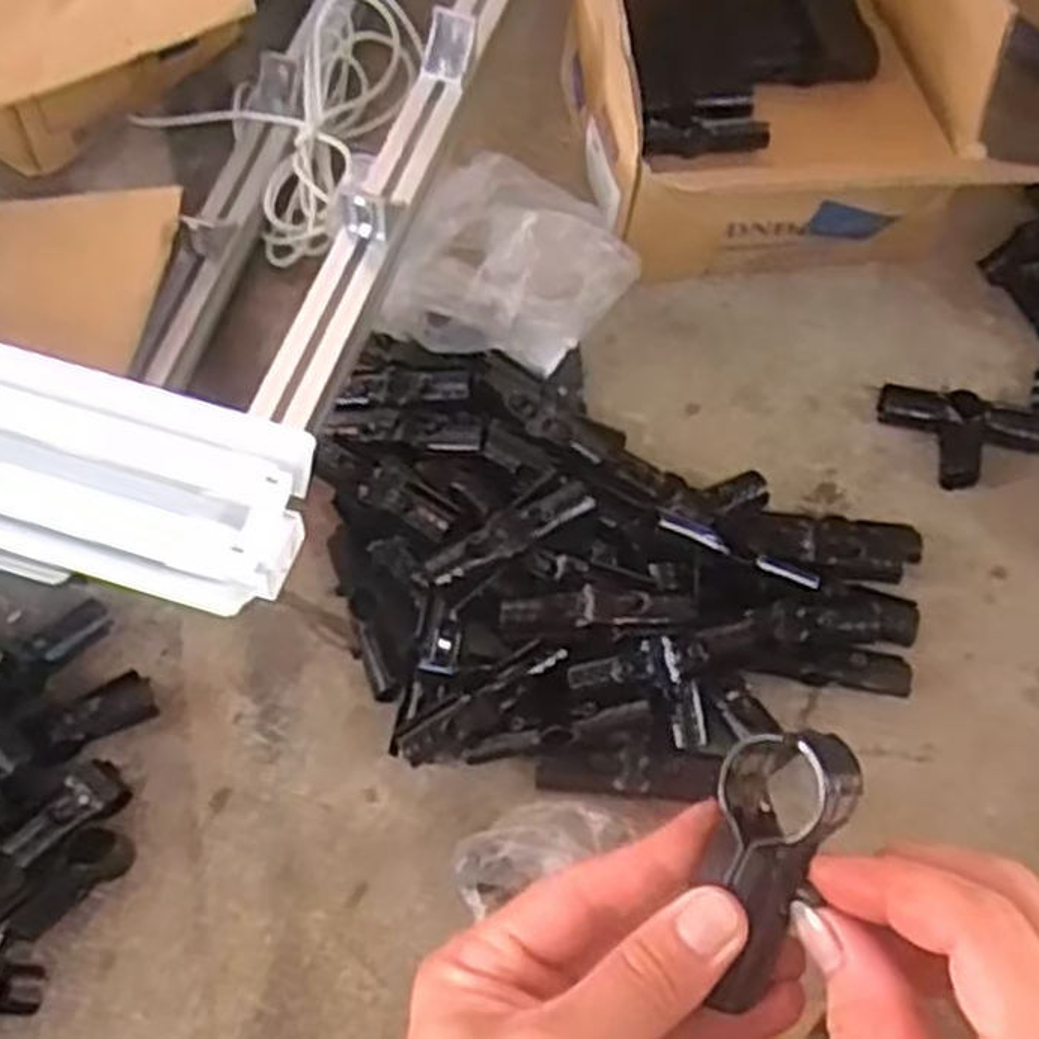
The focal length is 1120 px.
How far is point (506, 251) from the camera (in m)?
0.858
